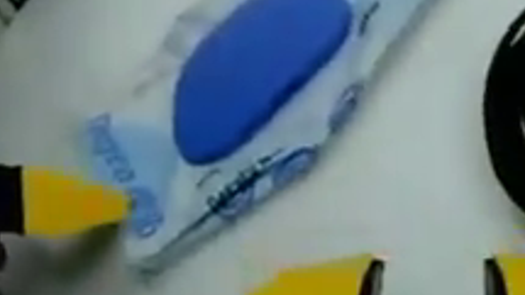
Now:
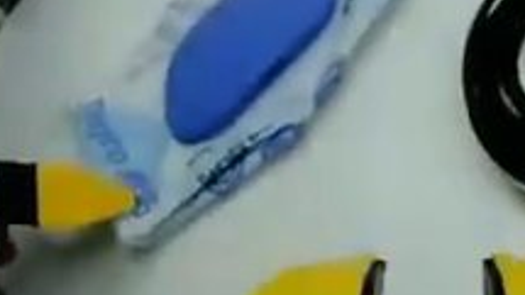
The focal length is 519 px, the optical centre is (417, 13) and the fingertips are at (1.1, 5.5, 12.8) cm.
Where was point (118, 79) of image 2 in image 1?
[125, 93]
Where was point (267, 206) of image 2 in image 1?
[277, 229]
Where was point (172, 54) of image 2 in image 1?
[180, 69]
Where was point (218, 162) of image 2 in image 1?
[228, 184]
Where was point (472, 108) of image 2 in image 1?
[492, 141]
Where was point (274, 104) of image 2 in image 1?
[287, 127]
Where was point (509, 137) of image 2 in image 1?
out of view
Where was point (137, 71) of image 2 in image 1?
[145, 86]
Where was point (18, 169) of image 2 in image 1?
[3, 172]
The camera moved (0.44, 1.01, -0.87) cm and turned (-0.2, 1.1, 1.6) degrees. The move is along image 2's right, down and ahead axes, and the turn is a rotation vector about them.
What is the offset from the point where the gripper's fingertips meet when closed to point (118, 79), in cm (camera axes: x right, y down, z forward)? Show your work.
In image 1: (125, 93)
Lens distortion: too large to triangulate
Depth by eye ≈ 26.7 cm
Right of the camera ≈ -17.6 cm
Down from the camera ≈ 3.9 cm
From the fingertips = (right, down, depth) - fingertips = (-17.6, 3.9, 26.7) - (1.1, 5.5, 12.8) = (-18.7, -1.6, 13.9) cm
Is that point where the fingertips would close? no
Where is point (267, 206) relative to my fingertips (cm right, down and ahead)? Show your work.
In image 1: (277, 229)
Lens distortion: too large to triangulate
Depth by eye ≈ 19.9 cm
Right of the camera ≈ -6.3 cm
Down from the camera ≈ 8.0 cm
From the fingertips = (right, down, depth) - fingertips = (-6.3, 8.0, 19.9) - (1.1, 5.5, 12.8) = (-7.4, 2.5, 7.1) cm
Is that point where the fingertips would close? no
